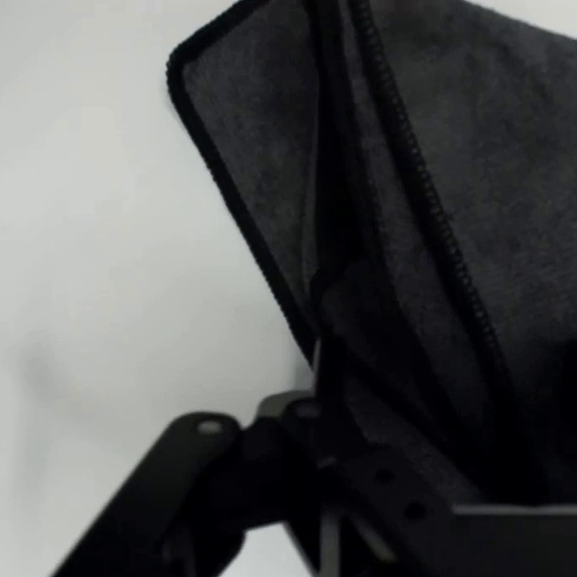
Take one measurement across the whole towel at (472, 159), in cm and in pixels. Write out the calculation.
Real size ≈ 11.5 cm
Edge pixels: (351, 358), (550, 33)
Size in pixels = √((550 - 351)² + (358 - 33)²) = 381 px
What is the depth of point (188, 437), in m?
0.111
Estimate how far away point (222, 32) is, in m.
0.229
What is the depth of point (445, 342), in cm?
16.0
